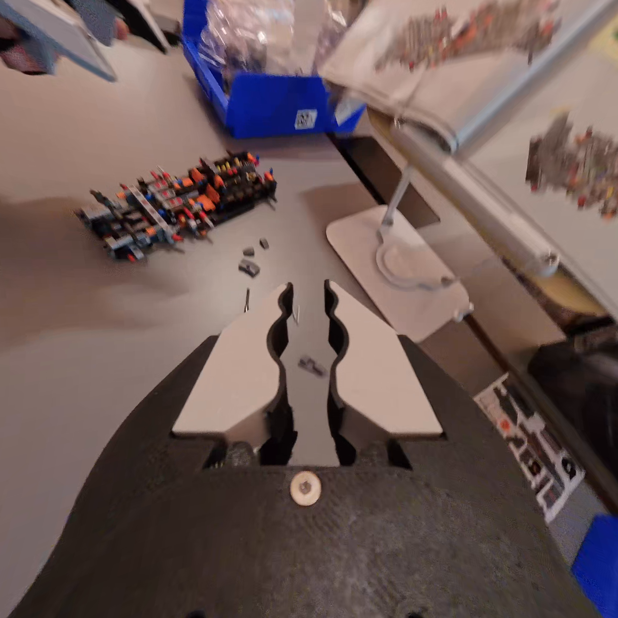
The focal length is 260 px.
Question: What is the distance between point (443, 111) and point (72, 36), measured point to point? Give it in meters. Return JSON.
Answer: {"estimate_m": 0.277}

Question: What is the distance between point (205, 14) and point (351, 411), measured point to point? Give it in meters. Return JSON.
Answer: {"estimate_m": 0.671}

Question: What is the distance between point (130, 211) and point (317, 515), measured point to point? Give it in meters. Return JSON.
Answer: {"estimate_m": 0.397}

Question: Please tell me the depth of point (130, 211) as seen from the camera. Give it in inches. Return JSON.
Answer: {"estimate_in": 12.9}

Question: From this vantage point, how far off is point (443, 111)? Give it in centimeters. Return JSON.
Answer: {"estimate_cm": 23.6}

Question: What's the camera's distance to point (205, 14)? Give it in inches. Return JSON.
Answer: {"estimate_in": 17.3}

